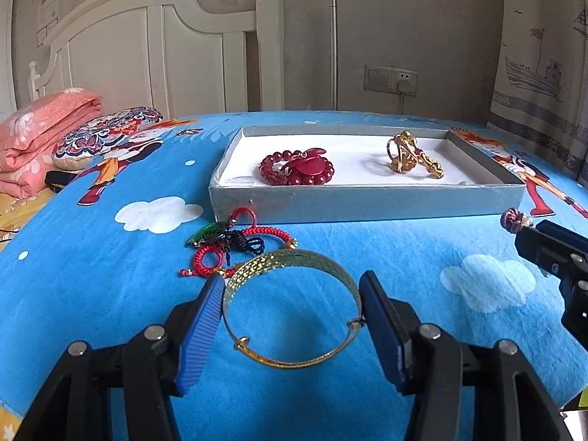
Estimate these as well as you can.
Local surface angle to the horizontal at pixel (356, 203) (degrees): 85
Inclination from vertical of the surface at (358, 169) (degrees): 89
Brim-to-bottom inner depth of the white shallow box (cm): 3.0
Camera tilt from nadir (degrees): 56
